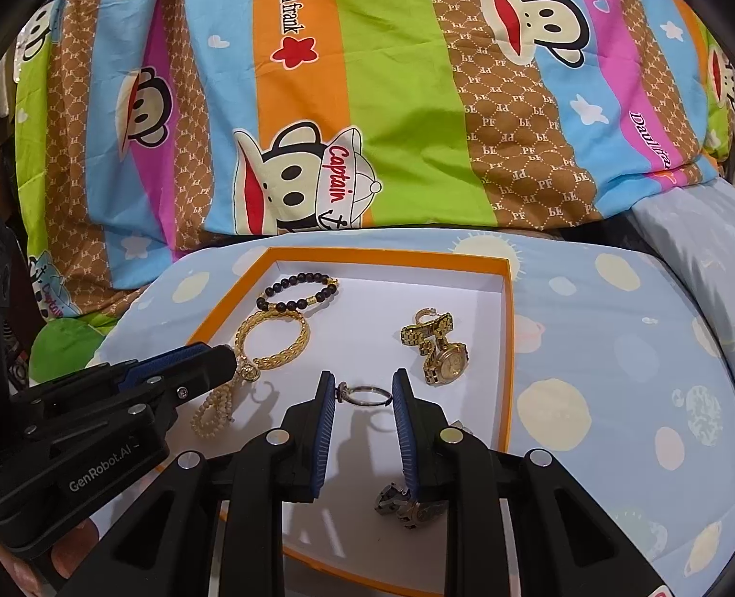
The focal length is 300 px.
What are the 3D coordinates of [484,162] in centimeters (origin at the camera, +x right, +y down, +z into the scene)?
(14.4, -16.8, 31.8)

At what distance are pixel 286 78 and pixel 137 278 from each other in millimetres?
444

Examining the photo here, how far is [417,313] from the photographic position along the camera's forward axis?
207 millimetres

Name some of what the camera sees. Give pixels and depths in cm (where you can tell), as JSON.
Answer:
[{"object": "pearl strand", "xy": [214, 407]}, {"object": "striped cartoon-monkey blanket", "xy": [363, 130], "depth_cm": 34.1}, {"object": "dark metal watch", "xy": [411, 503]}, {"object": "thin silver ring", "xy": [365, 395]}]

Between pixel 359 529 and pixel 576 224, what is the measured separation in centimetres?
36.3

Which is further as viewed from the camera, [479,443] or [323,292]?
[323,292]

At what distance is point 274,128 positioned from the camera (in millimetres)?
343

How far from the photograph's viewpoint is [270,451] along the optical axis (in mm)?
69

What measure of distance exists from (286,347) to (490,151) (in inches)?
13.01

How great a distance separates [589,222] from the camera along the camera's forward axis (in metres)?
0.274

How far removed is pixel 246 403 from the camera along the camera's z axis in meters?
0.175

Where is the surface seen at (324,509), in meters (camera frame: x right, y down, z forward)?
(-0.021, 0.105, 0.120)

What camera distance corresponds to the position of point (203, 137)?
394 mm

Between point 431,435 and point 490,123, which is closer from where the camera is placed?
point 431,435

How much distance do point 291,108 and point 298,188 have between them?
12.3cm

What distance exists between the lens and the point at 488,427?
0.137 m

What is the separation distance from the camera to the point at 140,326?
264 millimetres

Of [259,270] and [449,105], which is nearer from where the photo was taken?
[259,270]
